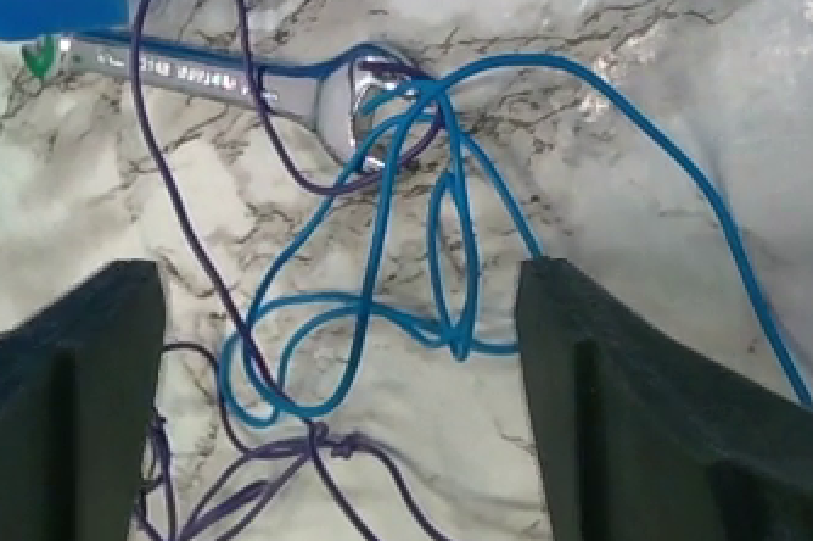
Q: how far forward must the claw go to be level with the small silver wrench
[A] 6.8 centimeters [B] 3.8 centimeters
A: A
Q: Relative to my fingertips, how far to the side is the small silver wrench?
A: Left: 0.5 centimeters.
